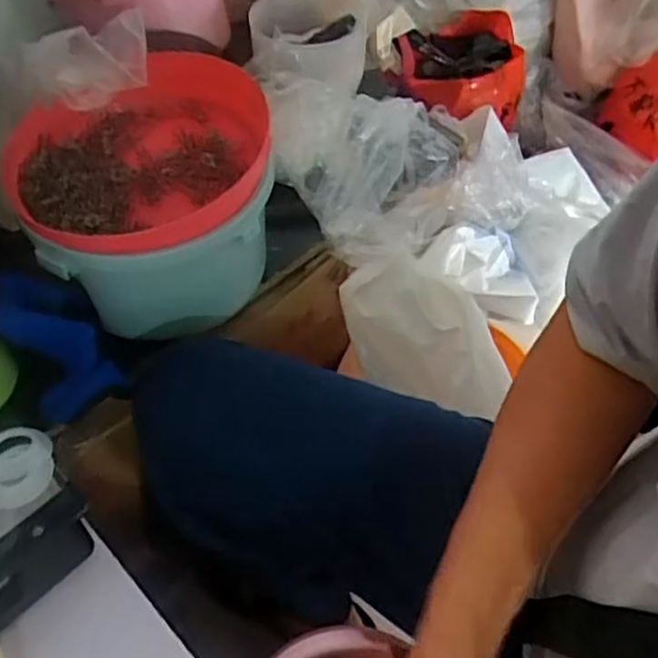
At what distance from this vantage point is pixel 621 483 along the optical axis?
40.9cm

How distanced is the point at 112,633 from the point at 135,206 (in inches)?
12.80

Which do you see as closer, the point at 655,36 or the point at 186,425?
the point at 186,425

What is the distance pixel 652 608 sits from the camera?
1.082 ft

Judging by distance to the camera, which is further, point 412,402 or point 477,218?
point 477,218

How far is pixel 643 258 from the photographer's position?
1.122 feet

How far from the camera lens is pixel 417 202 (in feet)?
2.495

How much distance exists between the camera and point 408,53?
108.6 centimetres

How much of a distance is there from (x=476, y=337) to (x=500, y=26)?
728mm

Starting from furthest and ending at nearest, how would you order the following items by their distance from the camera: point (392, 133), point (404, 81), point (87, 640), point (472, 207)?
1. point (404, 81)
2. point (472, 207)
3. point (392, 133)
4. point (87, 640)

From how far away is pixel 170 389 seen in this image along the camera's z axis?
53.5cm

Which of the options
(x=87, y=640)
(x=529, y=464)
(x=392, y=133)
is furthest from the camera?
(x=392, y=133)

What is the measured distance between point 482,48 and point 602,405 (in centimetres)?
93.0

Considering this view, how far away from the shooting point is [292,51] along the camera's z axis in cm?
75.5

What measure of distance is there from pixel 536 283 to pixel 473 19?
521 millimetres

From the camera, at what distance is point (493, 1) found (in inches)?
43.45

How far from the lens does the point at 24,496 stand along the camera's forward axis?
0.468 m

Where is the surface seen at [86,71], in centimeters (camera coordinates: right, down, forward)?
(-20.1, -21.4, 55.4)

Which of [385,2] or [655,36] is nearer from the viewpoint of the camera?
[385,2]

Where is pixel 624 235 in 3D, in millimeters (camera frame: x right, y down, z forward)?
(153, -49, 358)

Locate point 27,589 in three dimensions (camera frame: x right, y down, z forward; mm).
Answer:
(-205, 177, 462)

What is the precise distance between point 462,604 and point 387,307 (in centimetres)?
33.9

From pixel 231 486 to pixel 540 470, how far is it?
246 mm
